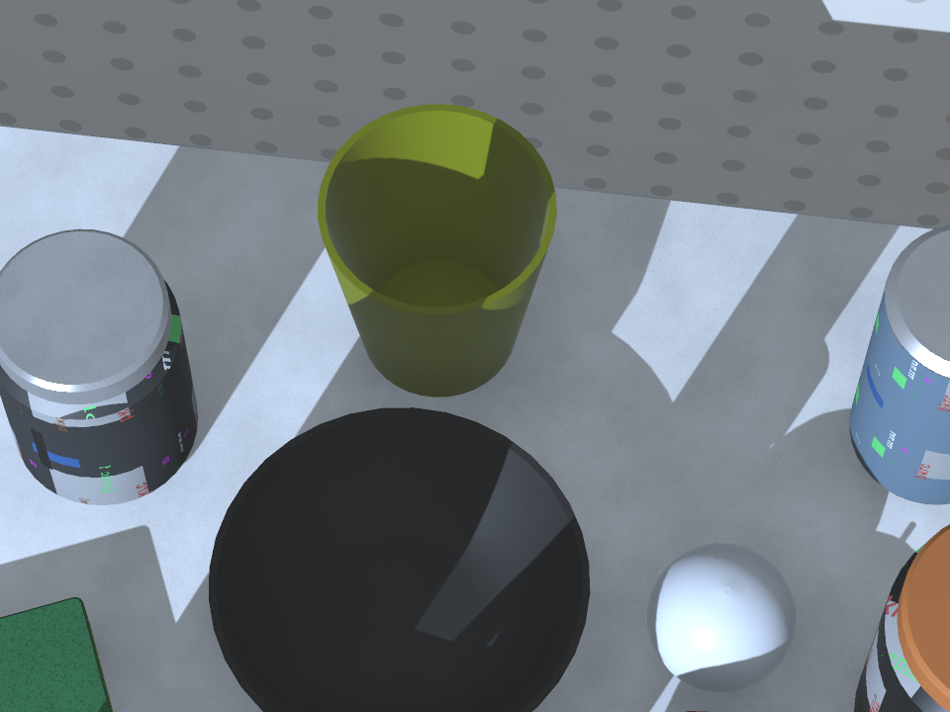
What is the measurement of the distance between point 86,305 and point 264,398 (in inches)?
4.87

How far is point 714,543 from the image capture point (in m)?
1.155

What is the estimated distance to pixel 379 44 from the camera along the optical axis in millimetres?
1469

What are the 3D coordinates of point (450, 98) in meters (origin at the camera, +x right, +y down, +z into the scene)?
(-0.012, -0.128, 1.506)

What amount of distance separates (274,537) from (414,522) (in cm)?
5.7

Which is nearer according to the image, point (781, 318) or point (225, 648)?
point (225, 648)

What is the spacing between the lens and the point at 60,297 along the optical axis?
1.123m

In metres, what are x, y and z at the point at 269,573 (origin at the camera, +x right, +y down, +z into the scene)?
(-0.080, 0.084, 1.175)

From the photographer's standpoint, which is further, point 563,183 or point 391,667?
point 563,183

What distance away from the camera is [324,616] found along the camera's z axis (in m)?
1.179

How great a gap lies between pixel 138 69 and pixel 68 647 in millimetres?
449

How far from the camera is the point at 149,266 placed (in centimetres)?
112.9

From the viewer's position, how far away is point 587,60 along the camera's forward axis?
57.41 inches

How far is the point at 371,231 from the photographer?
1.208 meters

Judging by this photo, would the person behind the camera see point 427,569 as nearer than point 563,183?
Yes

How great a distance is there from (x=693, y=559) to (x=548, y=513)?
62mm

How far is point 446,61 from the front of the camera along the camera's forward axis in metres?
1.475
